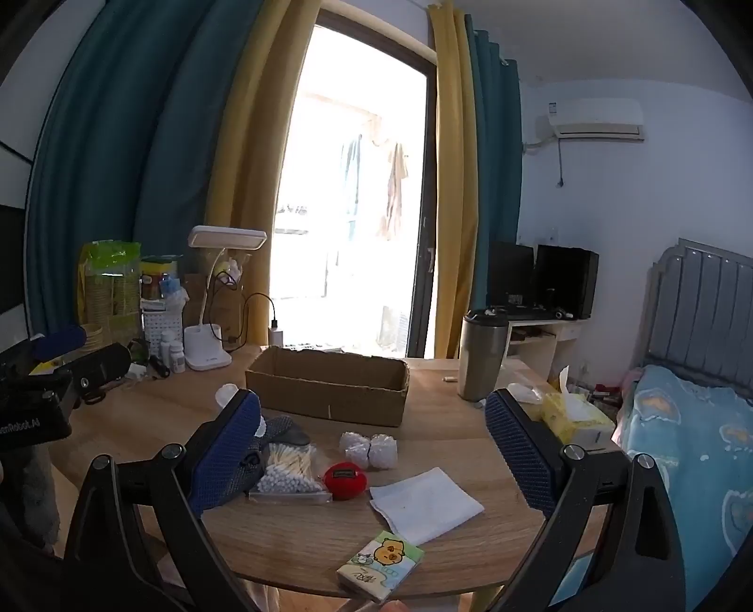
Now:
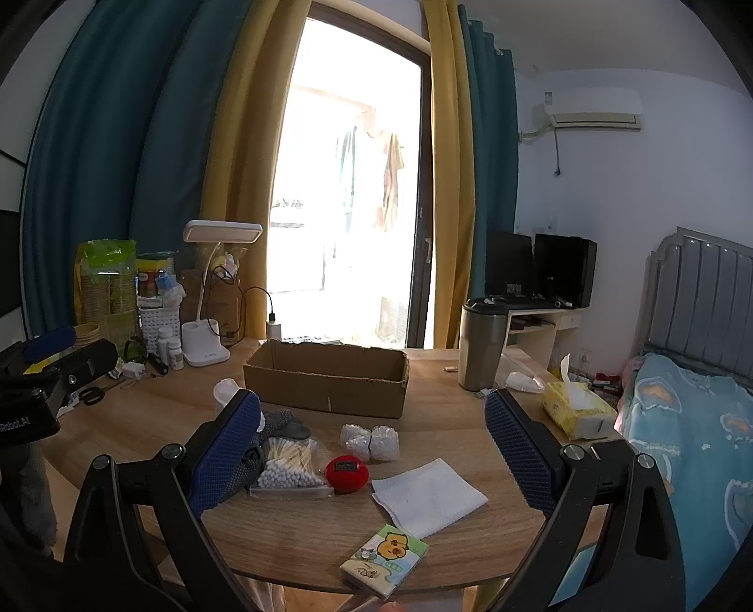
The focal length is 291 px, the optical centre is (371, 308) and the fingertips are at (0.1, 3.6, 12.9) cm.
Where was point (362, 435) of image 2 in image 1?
[361, 442]
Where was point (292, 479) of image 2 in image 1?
[292, 484]
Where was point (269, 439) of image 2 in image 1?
[269, 444]
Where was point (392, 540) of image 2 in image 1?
[388, 546]
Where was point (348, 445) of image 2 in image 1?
[347, 452]
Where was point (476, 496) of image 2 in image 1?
[472, 505]
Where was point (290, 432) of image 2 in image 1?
[290, 438]
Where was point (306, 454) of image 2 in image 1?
[306, 460]
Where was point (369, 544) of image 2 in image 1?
[366, 549]
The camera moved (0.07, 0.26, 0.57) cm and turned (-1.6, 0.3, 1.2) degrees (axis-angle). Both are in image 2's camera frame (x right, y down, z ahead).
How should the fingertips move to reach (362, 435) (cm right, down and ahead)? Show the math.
In image 1: (361, 442)
Lens distortion: small
Corrected for the turn = (361, 442) rotated by (1.6, -0.3, -1.2) degrees = (362, 432)
Parallax in y = 432 - 435 = -3 px, too small to triangulate
Depth ≈ 31.6 cm
Right of the camera ≈ -1.1 cm
Down from the camera ≈ 14.8 cm
From the fingertips = (right, down, depth) - fingertips = (-1.1, 14.8, 31.6) - (0.1, 3.6, 12.9) = (-1.2, 11.2, 18.7) cm
Between the fingers? no
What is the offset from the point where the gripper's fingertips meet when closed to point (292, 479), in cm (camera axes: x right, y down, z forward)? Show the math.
In image 1: (292, 484)
Lens distortion: too large to triangulate
Depth ≈ 25.7 cm
Right of the camera ≈ -8.2 cm
Down from the camera ≈ 17.9 cm
From the fingertips = (right, down, depth) - fingertips = (-8.2, 17.9, 25.7) - (0.1, 3.6, 12.9) = (-8.3, 14.3, 12.8) cm
Between the fingers? no
